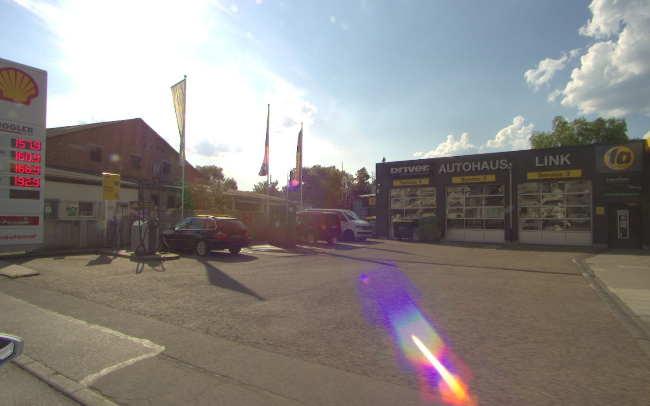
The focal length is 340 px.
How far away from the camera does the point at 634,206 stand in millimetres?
16766

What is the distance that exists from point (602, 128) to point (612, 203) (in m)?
18.0

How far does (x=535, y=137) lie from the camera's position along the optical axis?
35.2 m

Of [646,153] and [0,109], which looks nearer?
[0,109]

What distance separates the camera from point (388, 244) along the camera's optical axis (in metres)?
18.9

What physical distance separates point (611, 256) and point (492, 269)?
7120 mm

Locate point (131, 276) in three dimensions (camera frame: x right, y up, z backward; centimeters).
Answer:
(-434, -159, -756)

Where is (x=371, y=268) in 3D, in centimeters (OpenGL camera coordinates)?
(133, -183, -977)

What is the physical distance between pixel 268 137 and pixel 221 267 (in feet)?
44.3

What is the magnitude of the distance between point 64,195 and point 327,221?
1400cm

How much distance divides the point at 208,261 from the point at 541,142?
35.5m

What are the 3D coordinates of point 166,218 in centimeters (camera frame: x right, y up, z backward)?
(-752, -71, -1608)

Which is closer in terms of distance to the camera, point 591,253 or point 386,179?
point 591,253

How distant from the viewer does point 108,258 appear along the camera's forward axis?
428 inches

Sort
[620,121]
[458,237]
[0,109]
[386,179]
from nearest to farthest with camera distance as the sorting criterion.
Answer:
[0,109]
[458,237]
[386,179]
[620,121]

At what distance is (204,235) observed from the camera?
40.3 ft

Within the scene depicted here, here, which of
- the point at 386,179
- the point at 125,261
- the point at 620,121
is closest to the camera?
the point at 125,261

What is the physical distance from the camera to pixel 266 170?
71.4ft

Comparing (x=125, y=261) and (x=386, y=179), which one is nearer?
(x=125, y=261)

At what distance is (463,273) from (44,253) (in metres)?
13.2

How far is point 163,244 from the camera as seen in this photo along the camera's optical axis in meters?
13.6

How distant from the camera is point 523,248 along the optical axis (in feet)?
55.3

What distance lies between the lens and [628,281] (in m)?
8.32
